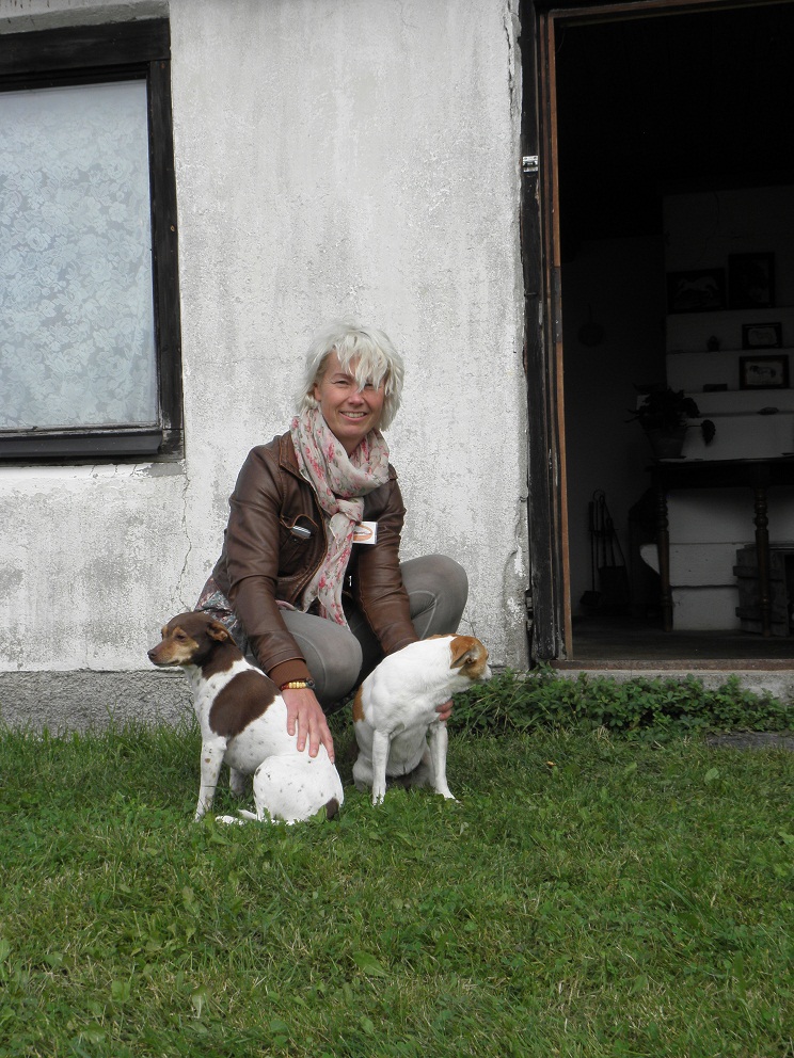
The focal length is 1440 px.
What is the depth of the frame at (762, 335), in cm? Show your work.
Opposite edges: (741, 336), (782, 335)
True size ≈ 17.4 cm
Size in pixels = √((782 - 741)² + (336 - 335)²) = 41 px
Distance from the camera = focal length · true size / size in pixels = 1440 · 17.4 / 41 = 611.1 cm
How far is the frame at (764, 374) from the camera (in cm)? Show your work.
Opposite edges: (738, 372), (789, 372)
True size ≈ 21.6 cm
Size in pixels = 789 - 738 = 51 px
Distance from the camera = focal length · true size / size in pixels = 1440 · 21.6 / 51 = 609.9 cm
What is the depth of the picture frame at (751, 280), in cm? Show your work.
Opposite edges: (751, 252), (751, 309)
True size ≈ 24.2 cm
Size in pixels = 309 - 252 = 57 px
Distance from the camera = focal length · true size / size in pixels = 1440 · 24.2 / 57 = 611.4 cm
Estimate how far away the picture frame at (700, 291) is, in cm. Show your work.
Opposite edges: (666, 289), (726, 289)
True size ≈ 25.8 cm
Size in pixels = 726 - 666 = 60 px
Distance from the camera = focal length · true size / size in pixels = 1440 · 25.8 / 60 = 619.2 cm
